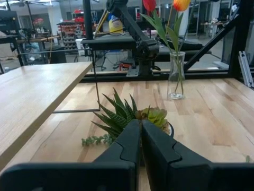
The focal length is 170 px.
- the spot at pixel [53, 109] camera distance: 24 cm
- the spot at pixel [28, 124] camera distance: 19 cm
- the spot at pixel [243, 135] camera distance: 39 cm
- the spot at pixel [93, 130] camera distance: 46 cm
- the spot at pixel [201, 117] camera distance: 47 cm
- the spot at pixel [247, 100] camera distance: 55 cm
